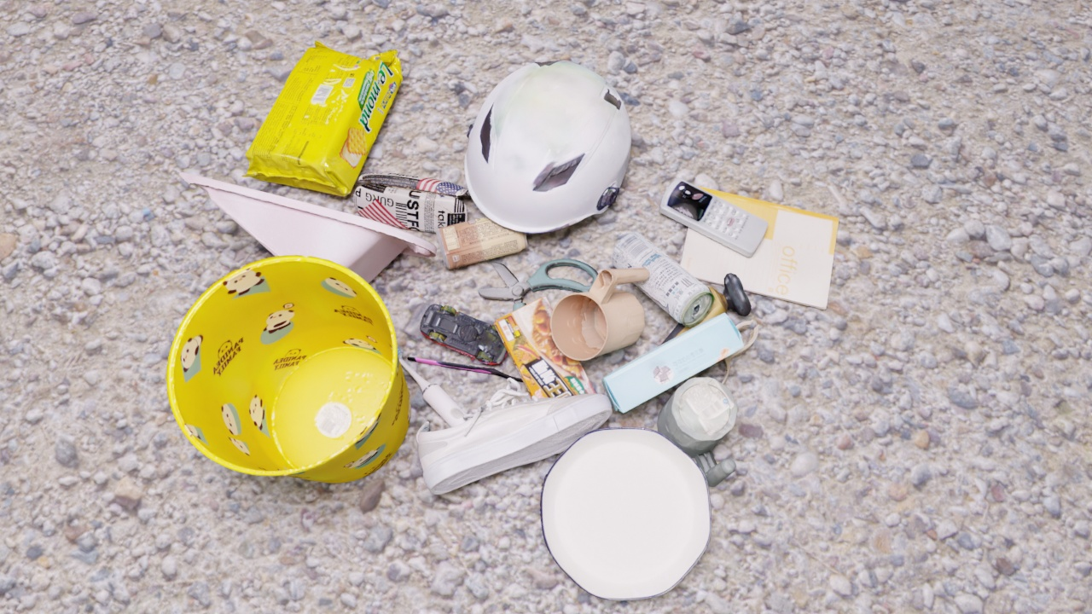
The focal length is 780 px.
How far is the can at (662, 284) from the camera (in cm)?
103.2
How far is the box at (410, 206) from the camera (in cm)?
110.0
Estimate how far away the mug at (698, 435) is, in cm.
96.4
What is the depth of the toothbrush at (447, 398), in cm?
101.1
